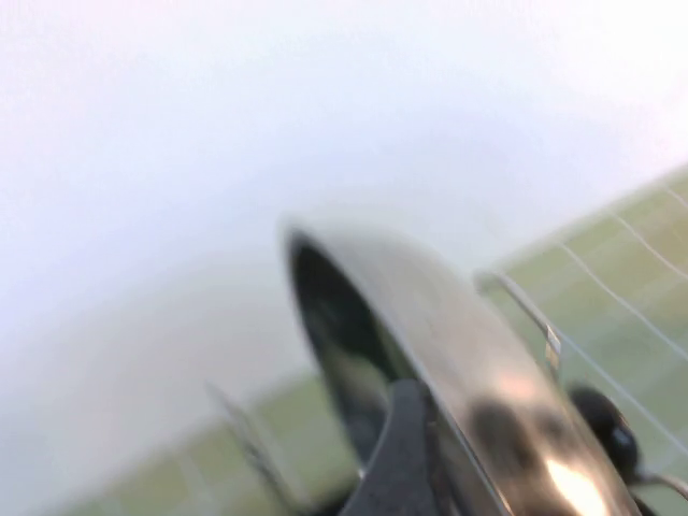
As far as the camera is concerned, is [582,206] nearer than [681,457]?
No

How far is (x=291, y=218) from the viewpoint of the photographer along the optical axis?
375mm

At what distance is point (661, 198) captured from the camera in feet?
1.74

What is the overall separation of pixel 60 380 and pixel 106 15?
233mm

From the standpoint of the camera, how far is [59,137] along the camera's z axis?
27.1cm

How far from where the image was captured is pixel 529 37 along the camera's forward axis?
36.7cm

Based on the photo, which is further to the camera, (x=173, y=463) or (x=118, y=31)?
(x=173, y=463)

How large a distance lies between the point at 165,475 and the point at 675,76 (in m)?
0.45

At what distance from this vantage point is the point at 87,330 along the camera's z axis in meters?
0.37

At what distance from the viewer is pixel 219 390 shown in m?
0.47

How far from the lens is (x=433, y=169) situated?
40.5 centimetres

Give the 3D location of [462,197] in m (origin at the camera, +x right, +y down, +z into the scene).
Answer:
(0.083, -0.047, 0.439)

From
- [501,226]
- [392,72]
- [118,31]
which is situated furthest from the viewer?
[501,226]

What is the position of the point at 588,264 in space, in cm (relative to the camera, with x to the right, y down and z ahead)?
(18.8, -0.1, 49.5)

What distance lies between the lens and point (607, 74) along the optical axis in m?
0.43

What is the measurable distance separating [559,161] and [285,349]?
239 mm

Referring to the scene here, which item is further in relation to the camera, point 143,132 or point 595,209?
point 595,209

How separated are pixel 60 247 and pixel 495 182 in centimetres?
27.8

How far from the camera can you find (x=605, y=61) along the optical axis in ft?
1.36

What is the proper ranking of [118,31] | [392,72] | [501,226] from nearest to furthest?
1. [118,31]
2. [392,72]
3. [501,226]

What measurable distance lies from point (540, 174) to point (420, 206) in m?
0.10

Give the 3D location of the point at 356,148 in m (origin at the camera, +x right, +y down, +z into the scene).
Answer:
(0.009, -0.065, 0.359)

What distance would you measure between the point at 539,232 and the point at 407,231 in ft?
0.44
